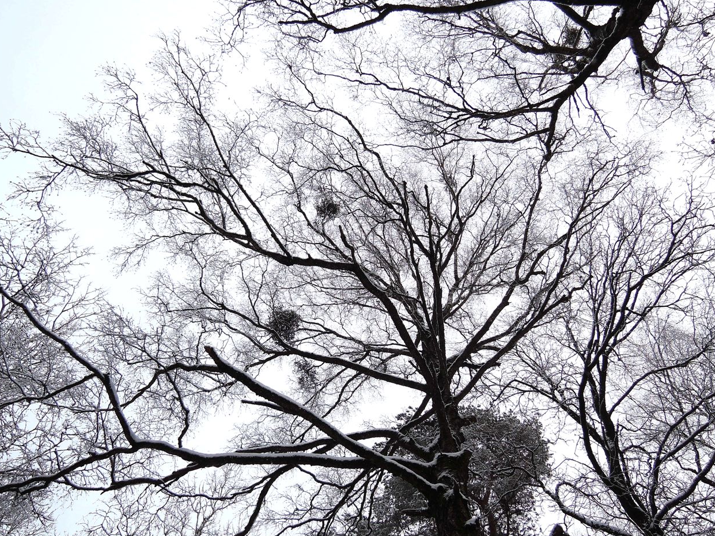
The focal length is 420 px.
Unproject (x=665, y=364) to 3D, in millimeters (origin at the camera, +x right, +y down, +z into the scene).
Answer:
(4556, 1435, 6106)

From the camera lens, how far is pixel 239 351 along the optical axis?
290 inches

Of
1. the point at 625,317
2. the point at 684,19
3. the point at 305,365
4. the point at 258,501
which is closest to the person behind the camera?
the point at 684,19

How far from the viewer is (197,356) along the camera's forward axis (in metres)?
5.57

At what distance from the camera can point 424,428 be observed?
12025 mm

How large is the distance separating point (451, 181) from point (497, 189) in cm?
119

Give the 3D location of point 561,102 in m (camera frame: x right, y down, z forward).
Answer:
(2.07, -1.68, 4.22)

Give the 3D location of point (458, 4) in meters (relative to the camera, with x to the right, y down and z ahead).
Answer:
(0.91, -2.36, 3.76)

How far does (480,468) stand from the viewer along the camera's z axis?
277 inches

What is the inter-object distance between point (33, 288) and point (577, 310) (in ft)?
31.0

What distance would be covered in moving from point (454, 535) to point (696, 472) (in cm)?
330

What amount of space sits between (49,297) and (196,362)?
3931mm

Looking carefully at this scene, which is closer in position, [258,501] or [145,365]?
[258,501]

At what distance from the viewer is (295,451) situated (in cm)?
437

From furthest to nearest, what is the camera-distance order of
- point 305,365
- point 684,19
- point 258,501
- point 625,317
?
point 305,365, point 625,317, point 258,501, point 684,19

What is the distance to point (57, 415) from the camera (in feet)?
19.7

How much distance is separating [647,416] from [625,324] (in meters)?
1.44

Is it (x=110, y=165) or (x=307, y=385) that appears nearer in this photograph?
(x=110, y=165)

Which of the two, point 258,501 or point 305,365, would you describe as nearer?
point 258,501

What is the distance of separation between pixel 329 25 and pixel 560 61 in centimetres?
255

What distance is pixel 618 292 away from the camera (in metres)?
5.83

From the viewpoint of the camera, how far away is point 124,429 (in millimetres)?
3504

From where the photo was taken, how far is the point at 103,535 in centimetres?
775
